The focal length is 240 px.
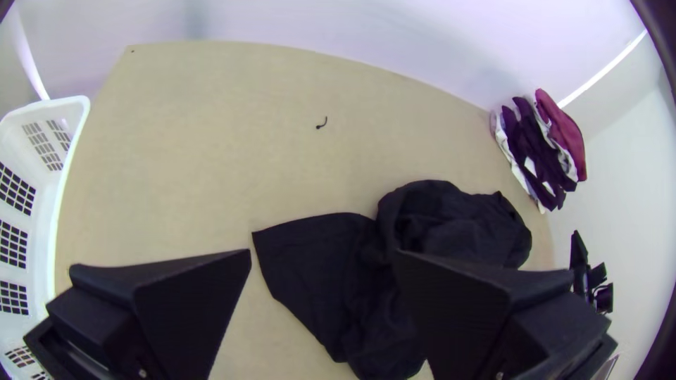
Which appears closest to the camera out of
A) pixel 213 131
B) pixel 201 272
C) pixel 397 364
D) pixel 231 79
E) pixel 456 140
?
pixel 201 272

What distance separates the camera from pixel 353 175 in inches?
13.67

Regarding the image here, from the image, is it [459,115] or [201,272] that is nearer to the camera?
[201,272]

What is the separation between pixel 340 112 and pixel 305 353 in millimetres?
355

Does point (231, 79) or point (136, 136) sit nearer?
point (136, 136)

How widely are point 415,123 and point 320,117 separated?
0.669 feet

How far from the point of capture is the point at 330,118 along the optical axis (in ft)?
1.225

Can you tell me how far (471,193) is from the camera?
429mm

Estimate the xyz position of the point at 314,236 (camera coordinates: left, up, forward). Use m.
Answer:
(0.008, -0.051, 0.292)

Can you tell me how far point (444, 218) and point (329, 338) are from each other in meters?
0.227

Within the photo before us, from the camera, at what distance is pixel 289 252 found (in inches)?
10.89

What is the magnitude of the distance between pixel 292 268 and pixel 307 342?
9.2cm

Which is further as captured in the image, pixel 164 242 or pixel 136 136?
pixel 136 136

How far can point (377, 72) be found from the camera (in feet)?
1.529

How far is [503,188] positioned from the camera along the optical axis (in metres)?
0.487

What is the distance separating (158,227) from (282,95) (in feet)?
0.871

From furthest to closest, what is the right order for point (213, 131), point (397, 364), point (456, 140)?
point (456, 140), point (213, 131), point (397, 364)

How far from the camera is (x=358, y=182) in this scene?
34.5cm

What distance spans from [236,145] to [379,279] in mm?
250

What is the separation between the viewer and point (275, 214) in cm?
29.1

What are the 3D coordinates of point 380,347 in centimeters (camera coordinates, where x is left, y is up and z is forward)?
(-6.2, -16.0, 21.2)

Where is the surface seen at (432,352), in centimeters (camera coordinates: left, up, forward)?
(-4.1, -5.8, 6.8)

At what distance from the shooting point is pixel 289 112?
1.158ft
